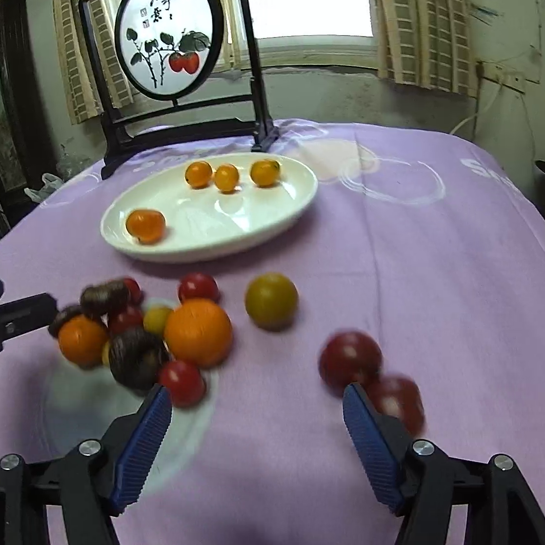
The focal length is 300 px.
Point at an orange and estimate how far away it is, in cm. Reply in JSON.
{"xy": [198, 331], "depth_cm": 18.6}
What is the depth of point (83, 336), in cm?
20.0
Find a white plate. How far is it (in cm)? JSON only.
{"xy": [209, 223], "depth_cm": 32.5}
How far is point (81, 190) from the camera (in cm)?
50.5
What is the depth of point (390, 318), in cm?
21.1
